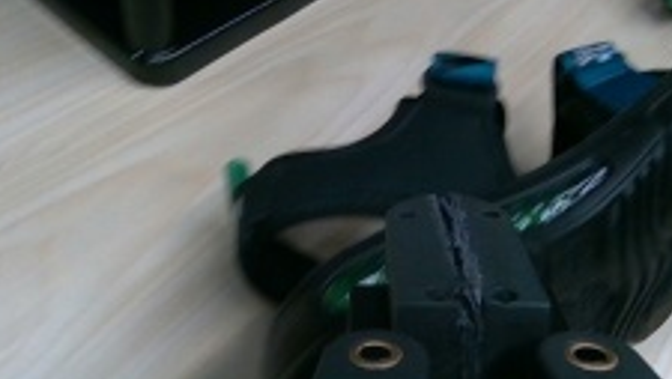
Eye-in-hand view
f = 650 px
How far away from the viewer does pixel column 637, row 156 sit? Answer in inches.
It's 6.3 in away.
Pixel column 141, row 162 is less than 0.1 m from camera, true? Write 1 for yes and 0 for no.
0
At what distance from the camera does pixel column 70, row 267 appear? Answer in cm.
Roughly 20.7 cm.
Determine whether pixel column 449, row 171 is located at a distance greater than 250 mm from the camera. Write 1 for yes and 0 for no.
0
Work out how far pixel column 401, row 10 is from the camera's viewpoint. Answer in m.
It's roughly 0.301 m from the lens.
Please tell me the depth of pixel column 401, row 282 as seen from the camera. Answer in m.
Roughly 0.084 m from the viewpoint.
